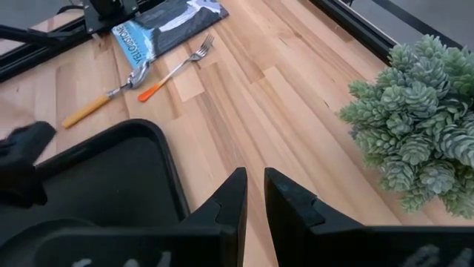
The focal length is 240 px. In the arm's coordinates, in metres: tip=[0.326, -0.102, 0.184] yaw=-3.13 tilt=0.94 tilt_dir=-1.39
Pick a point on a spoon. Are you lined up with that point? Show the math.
Spoon: at (137, 76)
Spot straight below the gripper: (283, 240)
Offset right in the picture ≈ -0.231 m
Offset up in the picture ≈ 0.279 m
Picture right, in the arm's axes = (cos(yaw), sin(yaw)) = (cos(-3.13), sin(-3.13)) = (-1.000, -0.012)
Picture up, in the arm's axes = (-sin(yaw), cos(yaw)) = (0.012, -1.000)
Move = offset right × picture right + offset up × picture up = -0.231 × (-1.000, -0.012) + 0.279 × (0.012, -1.000) = (0.234, -0.276) m
New position = tip + move = (0.326, -0.102) + (0.234, -0.276) = (0.560, -0.378) m
Length of the move = √(0.234² + (-0.276)²) = 0.362 m
Lined up (within 0.02 m)? 0.362 ≥ 0.02, so no
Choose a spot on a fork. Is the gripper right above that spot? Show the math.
Fork: at (200, 54)
Spot straight below the gripper: (283, 240)
Offset right in the picture ≈ -0.116 m
Offset up in the picture ≈ 0.319 m
Picture right, in the arm's axes = (cos(yaw), sin(yaw)) = (cos(-3.13), sin(-3.13)) = (-1.000, -0.012)
Picture up, in the arm's axes = (-sin(yaw), cos(yaw)) = (0.012, -1.000)
Move = offset right × picture right + offset up × picture up = -0.116 × (-1.000, -0.012) + 0.319 × (0.012, -1.000) = (0.120, -0.318) m
New position = tip + move = (0.326, -0.102) + (0.120, -0.318) = (0.446, -0.420) m
Length of the move = √(0.120² + (-0.318)²) = 0.340 m
Lined up (within 0.02 m)? 0.340 ≥ 0.02, so no
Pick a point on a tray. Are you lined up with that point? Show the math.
Tray: at (111, 180)
Spot straight below the gripper: (283, 240)
Offset right in the picture ≈ -0.241 m
Offset up in the picture ≈ 0.089 m
Picture right, in the arm's axes = (cos(yaw), sin(yaw)) = (cos(-3.13), sin(-3.13)) = (-1.000, -0.012)
Picture up, in the arm's axes = (-sin(yaw), cos(yaw)) = (0.012, -1.000)
Move = offset right × picture right + offset up × picture up = -0.241 × (-1.000, -0.012) + 0.089 × (0.012, -1.000) = (0.242, -0.086) m
New position = tip + move = (0.326, -0.102) + (0.242, -0.086) = (0.568, -0.188) m
Length of the move = √(0.242² + (-0.086)²) = 0.257 m
Lined up (within 0.02 m)? 0.257 ≥ 0.02, so no
